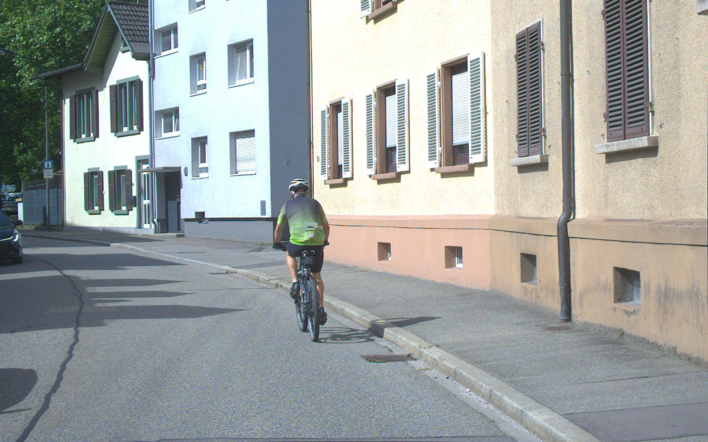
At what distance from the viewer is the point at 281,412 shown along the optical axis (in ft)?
29.7

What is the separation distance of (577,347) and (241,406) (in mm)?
3540

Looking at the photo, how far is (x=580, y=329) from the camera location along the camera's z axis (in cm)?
1294

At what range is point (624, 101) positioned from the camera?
11919 mm

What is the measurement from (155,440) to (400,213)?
14.0m

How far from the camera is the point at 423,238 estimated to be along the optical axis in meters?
20.4

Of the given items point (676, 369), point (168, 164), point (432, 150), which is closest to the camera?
point (676, 369)

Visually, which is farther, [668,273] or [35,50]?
[35,50]

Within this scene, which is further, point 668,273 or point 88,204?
point 88,204

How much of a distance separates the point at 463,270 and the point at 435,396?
28.4 ft

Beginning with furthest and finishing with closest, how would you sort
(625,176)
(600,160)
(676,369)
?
1. (600,160)
2. (625,176)
3. (676,369)

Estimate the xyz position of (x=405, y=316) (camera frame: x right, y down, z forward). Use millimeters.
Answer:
(643, 1190, 15158)

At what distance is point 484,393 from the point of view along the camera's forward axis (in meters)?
10.0

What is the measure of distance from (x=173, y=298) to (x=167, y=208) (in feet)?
87.9

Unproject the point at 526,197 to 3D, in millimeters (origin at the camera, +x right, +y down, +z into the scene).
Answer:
(2194, -229, 15824)

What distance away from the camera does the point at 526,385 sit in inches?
381

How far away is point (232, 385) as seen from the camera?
1036 centimetres

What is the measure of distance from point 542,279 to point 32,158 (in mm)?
67925

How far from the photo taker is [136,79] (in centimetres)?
4830

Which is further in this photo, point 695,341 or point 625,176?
point 625,176

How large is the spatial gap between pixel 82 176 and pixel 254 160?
51.6ft

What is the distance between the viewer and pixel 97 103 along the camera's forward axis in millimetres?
51949

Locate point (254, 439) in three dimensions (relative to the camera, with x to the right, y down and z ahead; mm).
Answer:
(-618, 1409, 8038)
